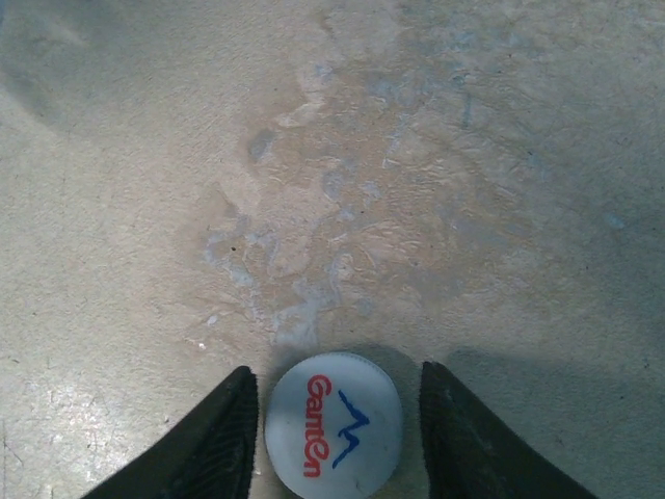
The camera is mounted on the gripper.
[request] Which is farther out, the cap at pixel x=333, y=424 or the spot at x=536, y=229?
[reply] spot at x=536, y=229
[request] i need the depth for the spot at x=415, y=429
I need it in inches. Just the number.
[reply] 3.9
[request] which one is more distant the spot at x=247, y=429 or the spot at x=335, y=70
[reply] spot at x=335, y=70
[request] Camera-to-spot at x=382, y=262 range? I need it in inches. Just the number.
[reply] 4.3
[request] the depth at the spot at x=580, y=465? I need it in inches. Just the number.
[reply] 3.8
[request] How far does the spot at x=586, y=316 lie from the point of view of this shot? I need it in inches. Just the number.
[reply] 4.1
